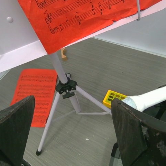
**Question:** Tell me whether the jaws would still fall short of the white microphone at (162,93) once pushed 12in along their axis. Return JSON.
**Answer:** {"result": false}

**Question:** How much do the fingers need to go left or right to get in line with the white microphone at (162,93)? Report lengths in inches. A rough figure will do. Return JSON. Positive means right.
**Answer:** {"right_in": 9}

